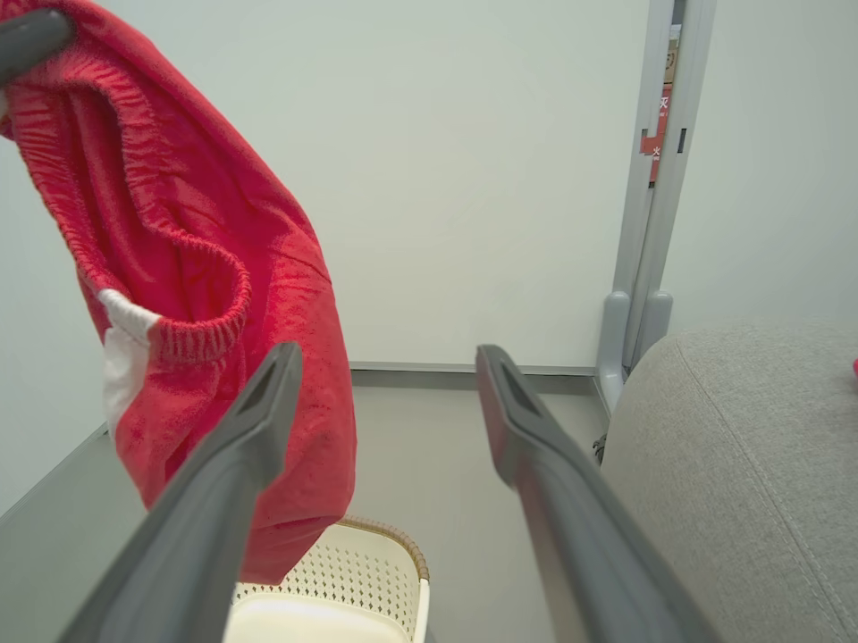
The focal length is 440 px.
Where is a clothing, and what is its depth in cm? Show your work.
Location: (180, 220)
Edges: (88, 304), (304, 214)
Span in the image = √((304 - 88)² + (304 - 214)²) = 234 px
Actual span ≈ 8.6 cm
Distance from the camera = focal length · actual span / span in the image = 440 · 8.6 / 234 = 16.2 cm
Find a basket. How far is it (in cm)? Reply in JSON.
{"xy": [351, 595], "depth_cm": 53.1}
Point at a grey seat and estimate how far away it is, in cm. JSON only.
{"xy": [780, 503], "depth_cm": 26.4}
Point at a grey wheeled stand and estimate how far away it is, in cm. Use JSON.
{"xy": [609, 581], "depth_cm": 5.5}
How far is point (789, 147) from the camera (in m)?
0.604
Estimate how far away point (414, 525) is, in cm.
65.6
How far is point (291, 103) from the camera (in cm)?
72.9
